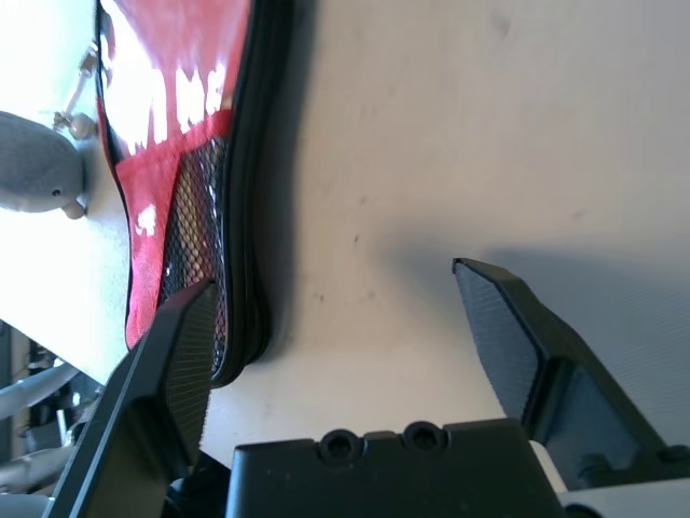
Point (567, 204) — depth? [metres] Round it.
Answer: 0.13 metres
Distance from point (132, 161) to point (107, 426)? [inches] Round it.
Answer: 9 inches
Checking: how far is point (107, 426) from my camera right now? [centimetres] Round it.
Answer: 8 centimetres
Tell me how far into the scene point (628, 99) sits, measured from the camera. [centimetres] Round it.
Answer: 12 centimetres
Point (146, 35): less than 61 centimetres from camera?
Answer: yes
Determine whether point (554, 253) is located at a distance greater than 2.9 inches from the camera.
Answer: yes
